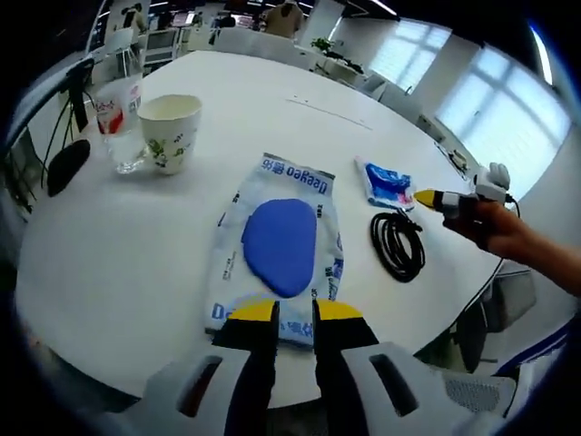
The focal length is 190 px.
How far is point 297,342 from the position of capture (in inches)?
4.98

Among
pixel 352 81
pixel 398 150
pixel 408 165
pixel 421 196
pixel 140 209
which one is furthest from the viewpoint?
pixel 352 81

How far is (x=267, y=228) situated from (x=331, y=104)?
525 mm

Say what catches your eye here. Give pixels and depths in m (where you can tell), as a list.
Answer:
- white worktop (109, 245)
- paper cup (170, 133): 0.141 m
- clear plastic bottle (119, 114)
- small blue packet (387, 183): 0.318 m
- coiled black cable (397, 245)
- flat clear bag (279, 243)

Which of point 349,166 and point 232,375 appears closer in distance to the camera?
point 232,375

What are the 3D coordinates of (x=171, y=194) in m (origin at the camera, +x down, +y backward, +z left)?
(-0.024, -0.177, 0.137)

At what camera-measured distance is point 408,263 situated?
0.768 feet

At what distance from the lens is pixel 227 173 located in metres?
0.223

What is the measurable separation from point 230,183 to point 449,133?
292.9 cm

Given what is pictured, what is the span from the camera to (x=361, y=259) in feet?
0.725

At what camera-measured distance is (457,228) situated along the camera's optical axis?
0.249 meters

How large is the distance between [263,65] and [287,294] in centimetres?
86.2

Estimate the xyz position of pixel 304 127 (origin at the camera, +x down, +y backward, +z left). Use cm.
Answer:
(-18.2, -36.2, -1.7)

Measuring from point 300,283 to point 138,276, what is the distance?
151 millimetres

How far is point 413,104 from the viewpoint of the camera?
4.136ft

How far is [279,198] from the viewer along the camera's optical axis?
0.721 ft

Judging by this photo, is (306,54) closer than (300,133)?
No

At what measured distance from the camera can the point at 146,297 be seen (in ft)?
0.377
